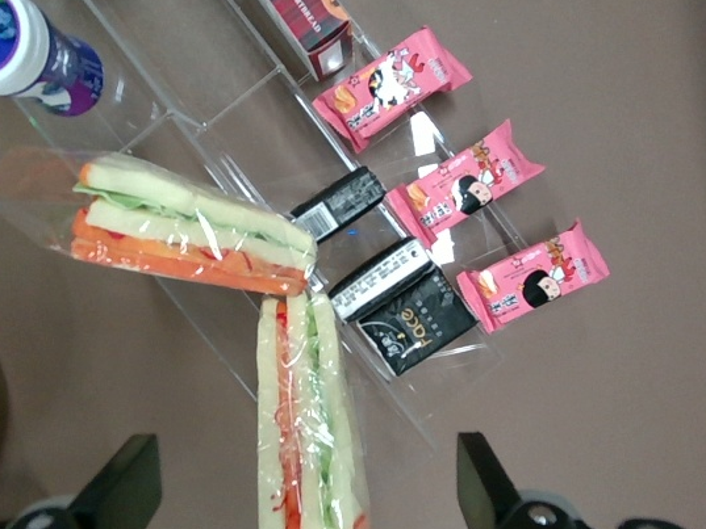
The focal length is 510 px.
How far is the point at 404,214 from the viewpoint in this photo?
428 mm

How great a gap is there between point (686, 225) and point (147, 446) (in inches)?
20.72

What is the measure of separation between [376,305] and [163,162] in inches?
10.16

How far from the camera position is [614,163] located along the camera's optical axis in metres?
0.484

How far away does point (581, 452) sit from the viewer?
502 mm

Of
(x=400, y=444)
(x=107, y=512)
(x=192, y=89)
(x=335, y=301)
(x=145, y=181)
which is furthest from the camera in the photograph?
(x=400, y=444)

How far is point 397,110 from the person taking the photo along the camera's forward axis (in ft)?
1.343

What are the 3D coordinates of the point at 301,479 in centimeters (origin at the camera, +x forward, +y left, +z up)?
(25.1, 2.6, -10.8)

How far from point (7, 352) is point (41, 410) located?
6.5cm

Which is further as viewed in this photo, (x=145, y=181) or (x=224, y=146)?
(x=224, y=146)

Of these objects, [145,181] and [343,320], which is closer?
[145,181]

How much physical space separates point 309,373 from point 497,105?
328 millimetres

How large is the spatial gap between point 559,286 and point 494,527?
0.348 m

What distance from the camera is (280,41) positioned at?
0.441m

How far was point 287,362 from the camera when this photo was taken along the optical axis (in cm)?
29.1

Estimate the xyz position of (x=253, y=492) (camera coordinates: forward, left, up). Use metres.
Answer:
(0.498, 0.099, -0.227)

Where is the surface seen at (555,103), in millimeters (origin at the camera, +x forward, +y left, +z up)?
(479, -191, 153)

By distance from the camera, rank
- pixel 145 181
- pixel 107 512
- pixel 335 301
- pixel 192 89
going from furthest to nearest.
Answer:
1. pixel 192 89
2. pixel 335 301
3. pixel 145 181
4. pixel 107 512

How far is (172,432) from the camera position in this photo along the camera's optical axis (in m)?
0.492

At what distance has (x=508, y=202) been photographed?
19.07 inches

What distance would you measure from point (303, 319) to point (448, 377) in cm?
23.5

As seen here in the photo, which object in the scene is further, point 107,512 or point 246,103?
point 246,103

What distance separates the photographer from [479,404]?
496 mm
